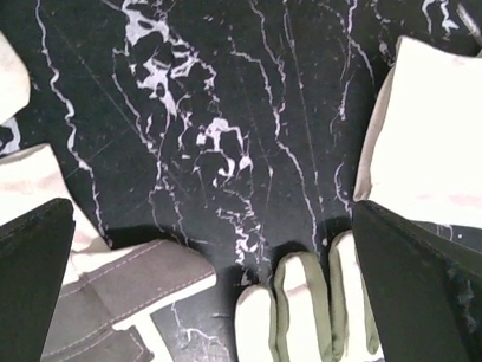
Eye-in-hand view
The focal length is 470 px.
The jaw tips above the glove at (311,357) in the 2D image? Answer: yes
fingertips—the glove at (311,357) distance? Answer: roughly 223 mm
